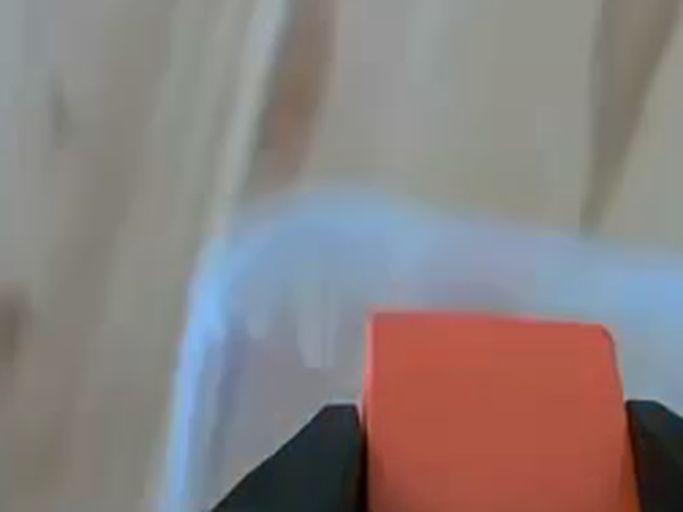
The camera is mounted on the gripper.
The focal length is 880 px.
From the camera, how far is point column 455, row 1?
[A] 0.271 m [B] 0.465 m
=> [A]
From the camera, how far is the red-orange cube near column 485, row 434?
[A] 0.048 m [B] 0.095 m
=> [B]
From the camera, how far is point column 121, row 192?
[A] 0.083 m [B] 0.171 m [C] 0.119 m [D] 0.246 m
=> [D]
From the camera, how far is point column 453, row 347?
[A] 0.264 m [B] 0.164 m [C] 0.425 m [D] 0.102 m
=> [D]
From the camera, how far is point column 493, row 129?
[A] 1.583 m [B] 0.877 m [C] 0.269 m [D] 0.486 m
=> [C]
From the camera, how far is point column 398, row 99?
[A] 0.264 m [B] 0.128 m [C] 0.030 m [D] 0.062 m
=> [A]
